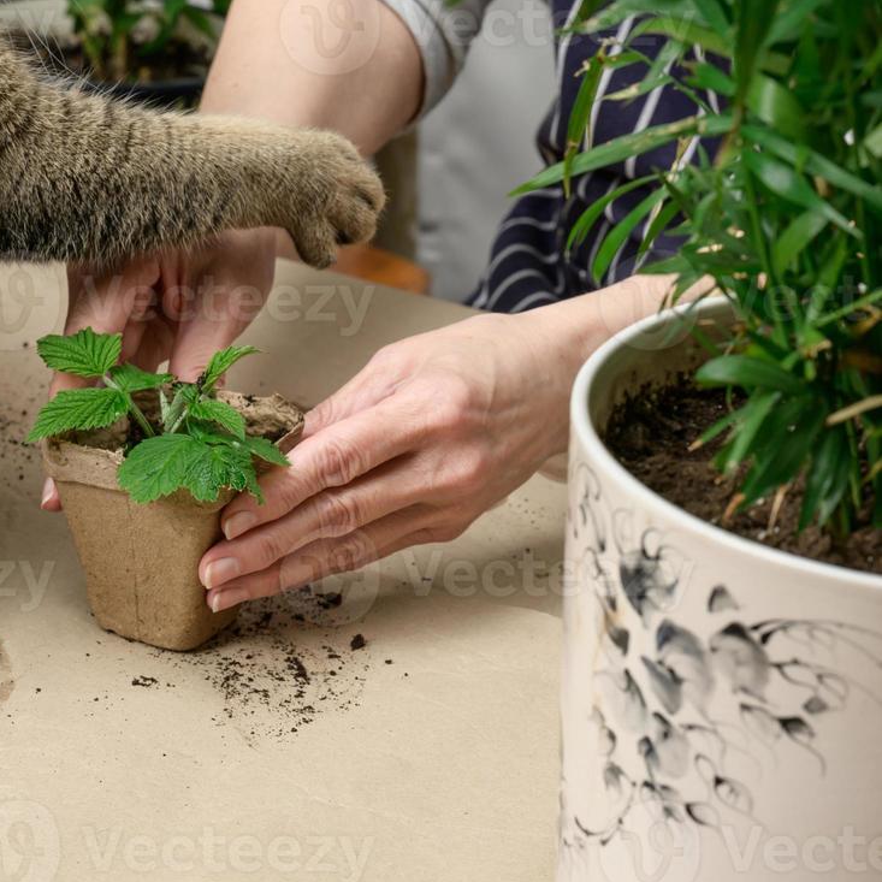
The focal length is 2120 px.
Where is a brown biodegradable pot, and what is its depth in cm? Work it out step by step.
Position in the image: (149, 536)
Endpoints: (112, 631), (220, 392)
Size in the image = √((220 - 112)² + (631 - 392)²) = 262 px
Physical size ≈ 9.1 cm
Distance = focal length · physical size / size in the image = 2120 · 9.1 / 262 = 73.6 cm
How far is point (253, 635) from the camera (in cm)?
76.3
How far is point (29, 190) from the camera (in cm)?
80.5
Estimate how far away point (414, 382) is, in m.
0.771
